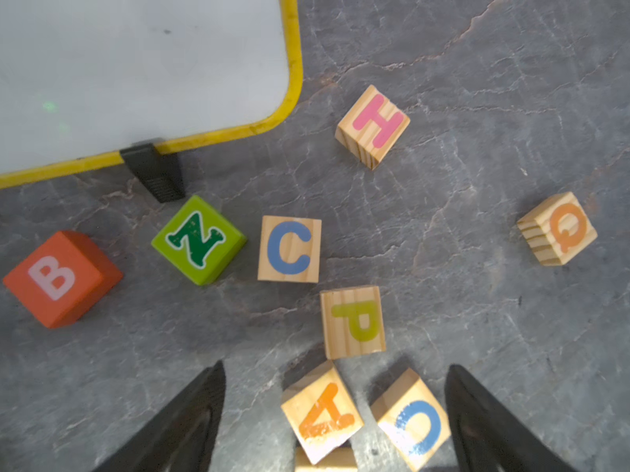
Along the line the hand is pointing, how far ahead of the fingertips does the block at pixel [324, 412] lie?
1.3 centimeters
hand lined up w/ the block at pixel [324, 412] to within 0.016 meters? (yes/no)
No
